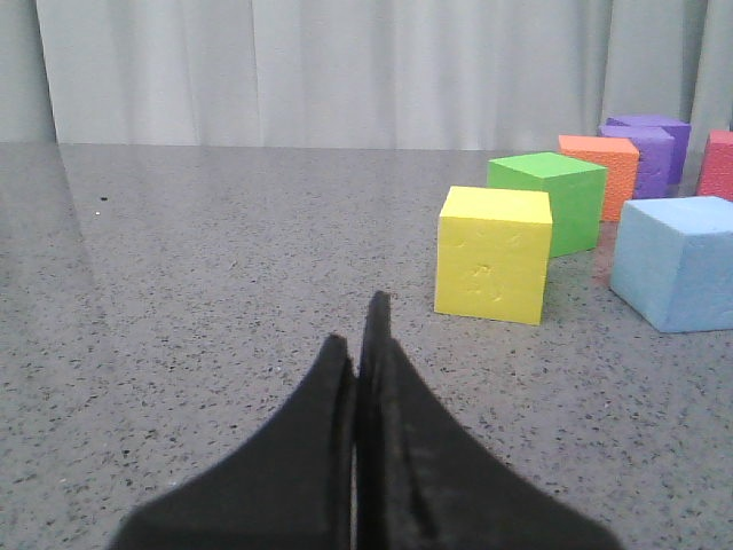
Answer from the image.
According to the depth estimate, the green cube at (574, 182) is 394 mm from the camera.
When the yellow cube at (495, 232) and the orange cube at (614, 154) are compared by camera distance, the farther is the orange cube.
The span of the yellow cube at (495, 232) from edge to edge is 60 mm.
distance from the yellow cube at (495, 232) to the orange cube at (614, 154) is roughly 214 mm
